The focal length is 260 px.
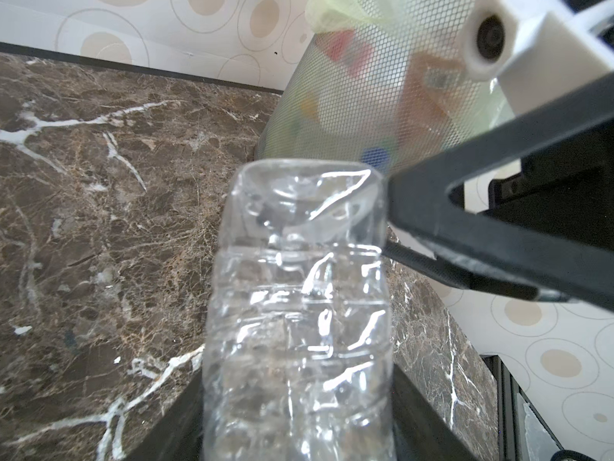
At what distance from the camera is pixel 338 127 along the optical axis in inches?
10.86

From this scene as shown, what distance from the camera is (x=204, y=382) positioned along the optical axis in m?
0.065

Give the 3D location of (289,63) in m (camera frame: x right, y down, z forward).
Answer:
(-0.037, -0.331, 0.548)

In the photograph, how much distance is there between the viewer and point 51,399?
152mm

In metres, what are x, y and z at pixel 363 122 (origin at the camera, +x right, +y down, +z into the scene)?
(0.056, -0.102, 0.261)

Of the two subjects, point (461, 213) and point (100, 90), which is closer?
point (461, 213)

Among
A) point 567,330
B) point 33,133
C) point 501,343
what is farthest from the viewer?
point 501,343

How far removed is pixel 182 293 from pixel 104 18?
0.322 metres

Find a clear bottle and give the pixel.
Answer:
(298,319)

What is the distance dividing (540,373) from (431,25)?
678 mm

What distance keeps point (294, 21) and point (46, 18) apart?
35.6 centimetres

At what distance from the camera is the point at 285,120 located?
316 mm

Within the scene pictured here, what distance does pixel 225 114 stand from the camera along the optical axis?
0.393 metres

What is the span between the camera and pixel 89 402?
0.528ft

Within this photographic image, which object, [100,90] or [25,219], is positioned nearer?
[25,219]

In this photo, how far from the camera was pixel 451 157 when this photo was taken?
0.236ft

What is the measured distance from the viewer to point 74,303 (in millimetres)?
179

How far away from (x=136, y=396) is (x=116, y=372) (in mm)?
21
